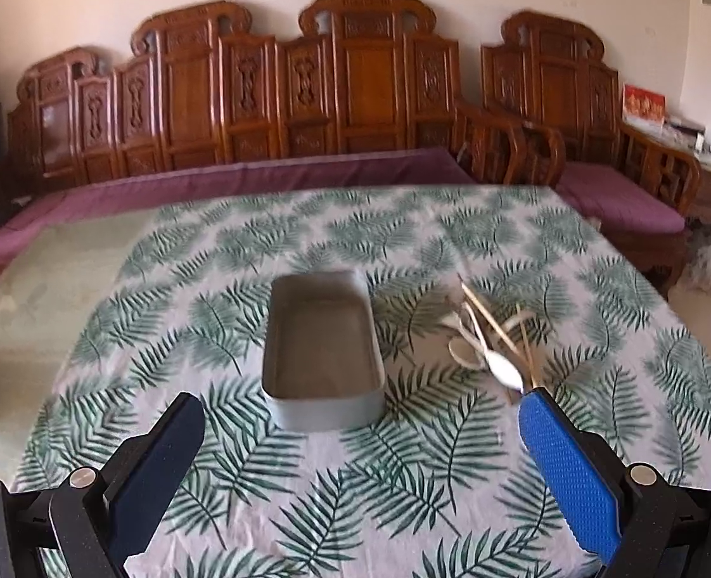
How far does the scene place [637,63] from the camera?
127.0 cm

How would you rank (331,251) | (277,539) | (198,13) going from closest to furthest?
(277,539)
(331,251)
(198,13)

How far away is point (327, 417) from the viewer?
0.36 metres

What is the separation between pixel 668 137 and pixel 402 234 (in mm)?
1591

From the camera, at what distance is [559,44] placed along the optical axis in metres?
1.24

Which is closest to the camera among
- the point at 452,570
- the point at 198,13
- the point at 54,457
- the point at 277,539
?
the point at 452,570

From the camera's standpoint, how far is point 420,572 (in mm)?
257

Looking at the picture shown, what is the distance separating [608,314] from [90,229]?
1073 mm

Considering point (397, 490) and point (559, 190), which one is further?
point (559, 190)

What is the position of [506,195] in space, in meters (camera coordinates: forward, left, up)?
(0.848, -0.354, 0.219)

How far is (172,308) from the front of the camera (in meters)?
0.54

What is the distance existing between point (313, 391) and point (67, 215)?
127.3cm

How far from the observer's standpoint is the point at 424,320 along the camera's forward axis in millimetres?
513

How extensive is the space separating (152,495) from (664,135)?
80.15 inches

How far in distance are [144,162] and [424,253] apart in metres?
1.31

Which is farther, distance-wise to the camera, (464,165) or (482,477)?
(464,165)

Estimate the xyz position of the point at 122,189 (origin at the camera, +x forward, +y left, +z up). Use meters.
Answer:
(1.258, 0.887, 0.373)

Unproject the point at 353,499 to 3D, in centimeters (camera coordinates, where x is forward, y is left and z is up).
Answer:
(31.7, 0.2, -19.1)

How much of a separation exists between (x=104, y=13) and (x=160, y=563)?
73.02 inches

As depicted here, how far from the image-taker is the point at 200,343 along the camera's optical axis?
48.2 centimetres

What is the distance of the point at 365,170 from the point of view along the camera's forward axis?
125.2cm

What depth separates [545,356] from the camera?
17.72 inches

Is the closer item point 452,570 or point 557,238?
point 452,570
